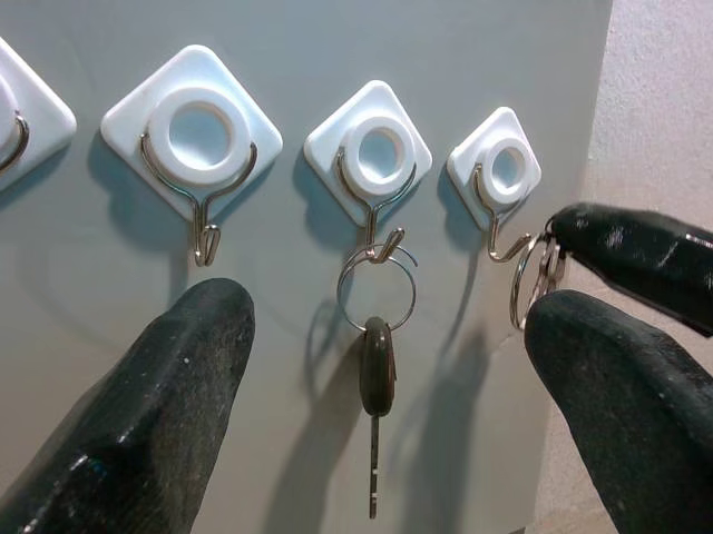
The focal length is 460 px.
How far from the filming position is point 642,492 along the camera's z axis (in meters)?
0.068

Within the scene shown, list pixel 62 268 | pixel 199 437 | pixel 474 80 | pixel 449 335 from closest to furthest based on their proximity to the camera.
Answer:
pixel 199 437, pixel 62 268, pixel 474 80, pixel 449 335

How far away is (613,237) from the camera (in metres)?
0.159

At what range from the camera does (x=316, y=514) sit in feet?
0.615

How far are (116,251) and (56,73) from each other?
0.165 feet

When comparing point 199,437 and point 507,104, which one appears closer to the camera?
point 199,437

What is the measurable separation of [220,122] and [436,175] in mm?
87

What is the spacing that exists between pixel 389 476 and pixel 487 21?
0.650ft

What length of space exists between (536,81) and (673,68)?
0.367 feet

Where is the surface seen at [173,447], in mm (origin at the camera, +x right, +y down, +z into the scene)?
(-26, 26, 63)

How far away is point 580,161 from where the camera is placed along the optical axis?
22.3 cm

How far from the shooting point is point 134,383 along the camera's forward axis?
0.204ft

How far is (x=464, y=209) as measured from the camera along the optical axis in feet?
0.633

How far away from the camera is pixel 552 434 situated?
0.833 feet

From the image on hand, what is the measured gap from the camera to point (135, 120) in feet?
0.414

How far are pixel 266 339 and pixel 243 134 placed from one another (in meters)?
0.072

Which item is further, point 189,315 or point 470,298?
point 470,298

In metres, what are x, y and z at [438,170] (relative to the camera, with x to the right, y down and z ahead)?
(0.032, -0.038, 0.183)

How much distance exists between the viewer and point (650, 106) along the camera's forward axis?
245mm

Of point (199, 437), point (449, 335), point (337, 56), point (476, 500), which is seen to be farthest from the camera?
point (476, 500)

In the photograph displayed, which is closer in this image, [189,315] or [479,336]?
[189,315]

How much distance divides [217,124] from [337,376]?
10.3 cm

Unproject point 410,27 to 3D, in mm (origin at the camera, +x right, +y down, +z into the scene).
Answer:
(19, -87, 165)
